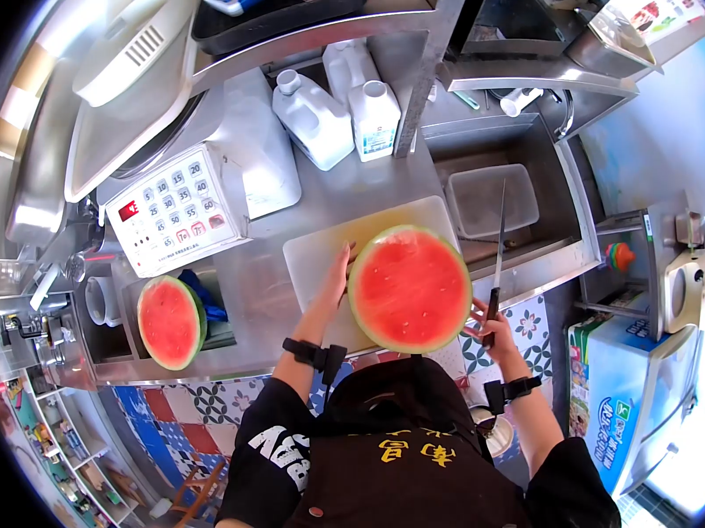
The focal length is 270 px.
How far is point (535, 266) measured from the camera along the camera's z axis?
59.1 centimetres

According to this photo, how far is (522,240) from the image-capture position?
864 millimetres

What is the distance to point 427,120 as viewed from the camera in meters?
0.63

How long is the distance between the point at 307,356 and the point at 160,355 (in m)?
0.50

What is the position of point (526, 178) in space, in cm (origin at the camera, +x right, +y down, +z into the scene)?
(60.3, -29.6, 76.9)

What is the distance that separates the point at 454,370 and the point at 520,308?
0.55 metres

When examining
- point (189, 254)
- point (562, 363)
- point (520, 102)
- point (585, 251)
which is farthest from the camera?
point (562, 363)

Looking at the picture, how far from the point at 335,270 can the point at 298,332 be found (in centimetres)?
11.8

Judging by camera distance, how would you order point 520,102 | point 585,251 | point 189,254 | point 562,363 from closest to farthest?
point 189,254
point 520,102
point 585,251
point 562,363

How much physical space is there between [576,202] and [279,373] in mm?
858

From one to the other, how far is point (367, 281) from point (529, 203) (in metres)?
0.71

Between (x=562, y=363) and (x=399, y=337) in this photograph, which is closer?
(x=399, y=337)

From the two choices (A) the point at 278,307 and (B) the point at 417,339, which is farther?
(A) the point at 278,307

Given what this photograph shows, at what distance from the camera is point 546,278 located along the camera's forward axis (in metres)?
0.58

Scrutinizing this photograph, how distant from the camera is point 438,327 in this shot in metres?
0.47

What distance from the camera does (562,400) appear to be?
1312 millimetres

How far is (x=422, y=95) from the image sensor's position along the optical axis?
33.1 centimetres

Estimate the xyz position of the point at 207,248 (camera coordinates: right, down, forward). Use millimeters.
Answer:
(-179, -17, 298)

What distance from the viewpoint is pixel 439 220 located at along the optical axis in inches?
23.03

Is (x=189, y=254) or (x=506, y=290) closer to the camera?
(x=189, y=254)

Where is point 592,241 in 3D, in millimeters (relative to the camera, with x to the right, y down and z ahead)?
(722, -61, 574)

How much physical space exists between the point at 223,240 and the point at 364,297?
26.9 centimetres

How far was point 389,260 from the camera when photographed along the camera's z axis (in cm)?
48.7
